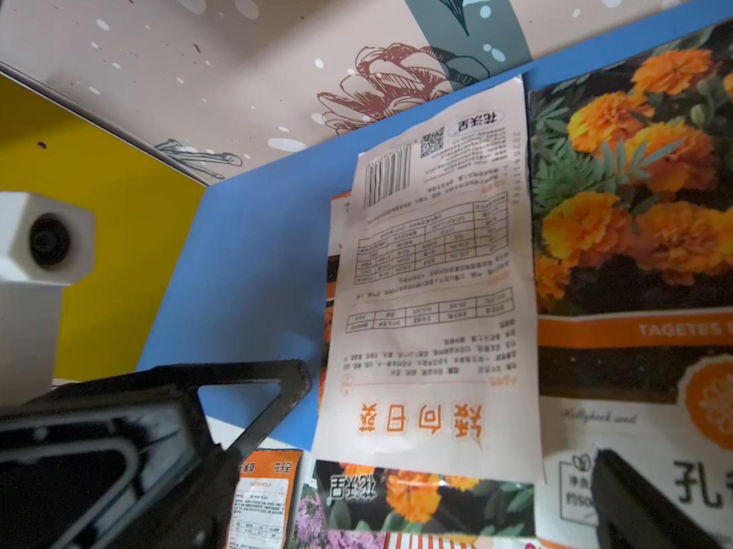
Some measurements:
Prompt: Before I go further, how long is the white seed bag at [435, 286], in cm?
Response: 17.1cm

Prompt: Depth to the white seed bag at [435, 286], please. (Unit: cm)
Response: 17.6cm

